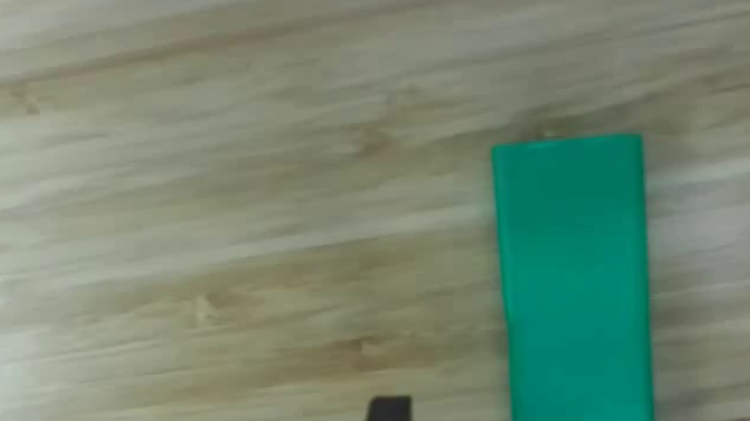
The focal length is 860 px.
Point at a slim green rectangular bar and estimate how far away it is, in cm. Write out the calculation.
Pixel: (571, 206)
Edges: (509, 358), (649, 349)
Span in the image = √((649 - 509)² + (358 - 349)²) = 140 px
Physical span ≈ 2.7 cm
Distance from the camera = focal length × physical span / span in the image = 860 × 2.7 / 140 = 16.6 cm
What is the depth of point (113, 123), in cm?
18.2
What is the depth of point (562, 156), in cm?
16.1
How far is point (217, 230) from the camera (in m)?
0.185
